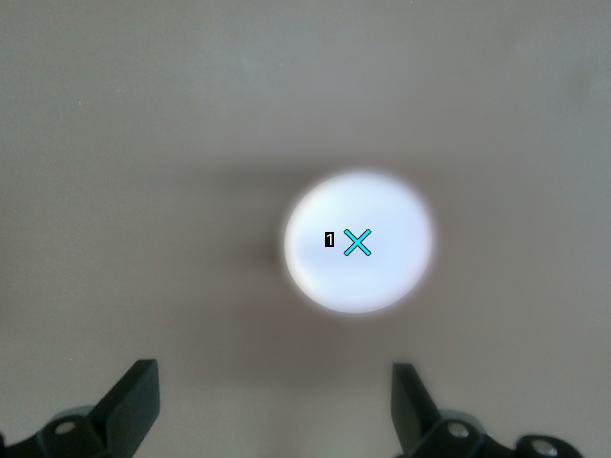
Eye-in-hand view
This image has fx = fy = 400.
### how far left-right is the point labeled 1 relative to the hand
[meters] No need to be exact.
right: 0.08 meters

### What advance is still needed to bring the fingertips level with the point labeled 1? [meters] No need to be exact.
0.35 meters

